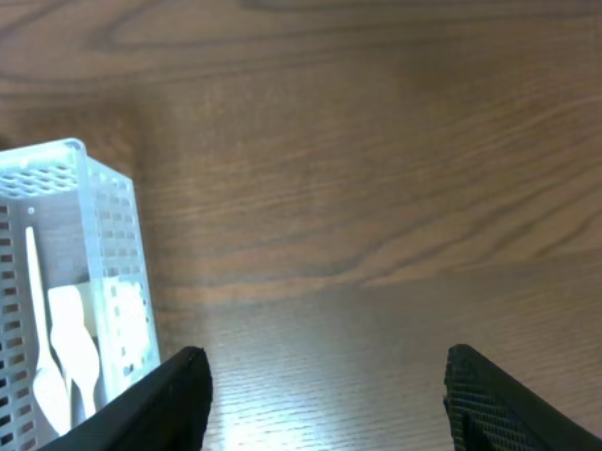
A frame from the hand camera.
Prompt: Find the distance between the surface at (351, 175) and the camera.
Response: 356 millimeters

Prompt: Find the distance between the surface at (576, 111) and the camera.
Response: 344 millimeters

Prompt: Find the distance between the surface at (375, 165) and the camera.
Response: 355 millimeters

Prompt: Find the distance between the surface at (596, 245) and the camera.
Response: 338 millimeters

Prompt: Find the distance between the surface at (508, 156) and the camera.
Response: 347 millimeters

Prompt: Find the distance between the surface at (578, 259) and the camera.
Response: 338 millimeters

